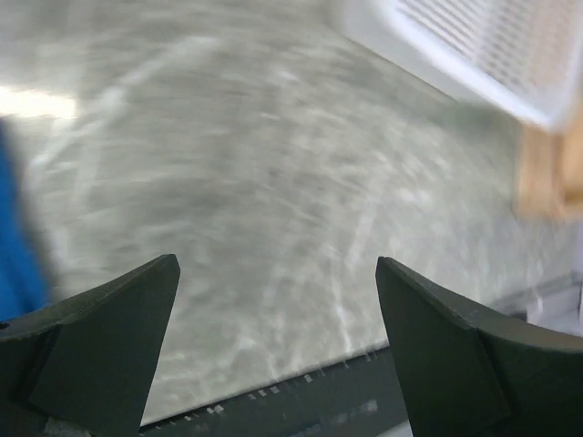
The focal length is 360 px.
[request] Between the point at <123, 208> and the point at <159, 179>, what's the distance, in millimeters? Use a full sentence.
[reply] A string stretched from the point at <123, 208> to the point at <159, 179> would measure 34 millimeters.
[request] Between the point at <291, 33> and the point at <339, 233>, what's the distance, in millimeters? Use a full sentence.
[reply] A string stretched from the point at <291, 33> to the point at <339, 233> would measure 191 millimeters.
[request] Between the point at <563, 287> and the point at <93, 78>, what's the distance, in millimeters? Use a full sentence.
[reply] A string stretched from the point at <563, 287> to the point at <93, 78> would measure 759 millimeters.
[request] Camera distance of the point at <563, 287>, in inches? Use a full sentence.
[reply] The point at <563, 287> appears at a camera distance of 24.6 inches.
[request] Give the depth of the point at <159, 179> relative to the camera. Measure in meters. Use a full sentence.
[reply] The camera sees the point at <159, 179> at a depth of 0.274 meters.
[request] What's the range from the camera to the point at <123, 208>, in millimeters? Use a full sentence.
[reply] The depth of the point at <123, 208> is 264 millimeters.
